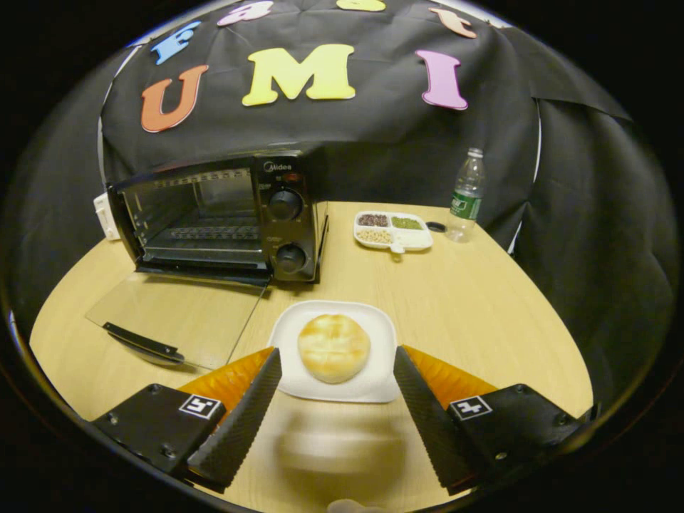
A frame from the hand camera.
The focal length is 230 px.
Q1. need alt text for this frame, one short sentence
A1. A gripper faces a round bread on a white plate, with an open toaster oven behind it on a wooden table.

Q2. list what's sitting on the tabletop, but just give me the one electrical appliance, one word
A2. Oven

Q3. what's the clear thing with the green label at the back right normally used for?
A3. holding drinks

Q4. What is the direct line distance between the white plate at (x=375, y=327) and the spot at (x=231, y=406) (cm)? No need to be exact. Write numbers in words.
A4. Twenty-two centimetres

